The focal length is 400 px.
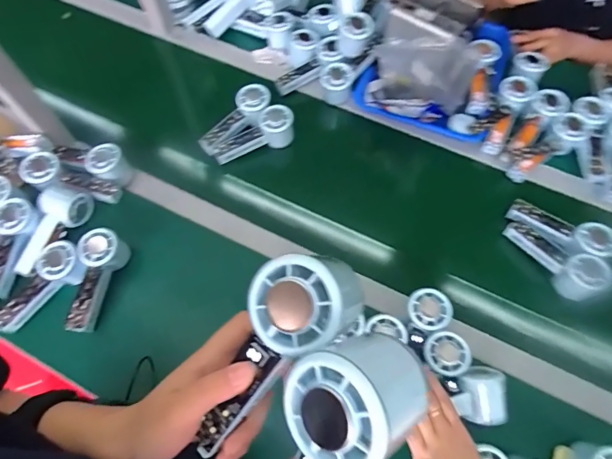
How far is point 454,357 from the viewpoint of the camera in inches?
21.17

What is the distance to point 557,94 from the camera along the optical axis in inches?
28.63

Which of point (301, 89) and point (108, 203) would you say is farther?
point (301, 89)

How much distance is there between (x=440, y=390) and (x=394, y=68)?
0.549 m

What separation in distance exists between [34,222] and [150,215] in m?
0.172

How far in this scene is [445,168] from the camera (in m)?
0.833

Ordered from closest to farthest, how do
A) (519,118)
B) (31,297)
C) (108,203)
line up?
(31,297) < (108,203) < (519,118)

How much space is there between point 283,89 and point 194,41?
0.254 meters

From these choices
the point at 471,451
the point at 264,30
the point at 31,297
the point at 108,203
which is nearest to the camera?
the point at 471,451

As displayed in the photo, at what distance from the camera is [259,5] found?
2.619ft

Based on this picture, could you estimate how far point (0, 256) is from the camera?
59.8 cm

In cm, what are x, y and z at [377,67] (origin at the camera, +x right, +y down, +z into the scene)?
(13.6, -30.9, 76.1)

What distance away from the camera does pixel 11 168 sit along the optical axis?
0.664 m

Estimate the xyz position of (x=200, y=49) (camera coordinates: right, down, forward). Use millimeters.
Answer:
(-234, -399, 873)

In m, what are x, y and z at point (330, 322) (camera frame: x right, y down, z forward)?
(0.014, 0.052, 0.221)

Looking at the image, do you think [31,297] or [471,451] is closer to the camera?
[471,451]

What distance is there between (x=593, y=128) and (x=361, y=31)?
0.444 meters

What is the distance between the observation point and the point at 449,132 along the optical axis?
732 mm

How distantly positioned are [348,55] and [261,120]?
208 mm

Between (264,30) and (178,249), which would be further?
(264,30)

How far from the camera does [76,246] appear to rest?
1.923 ft

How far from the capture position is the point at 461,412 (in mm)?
519

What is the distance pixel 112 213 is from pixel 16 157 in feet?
0.624
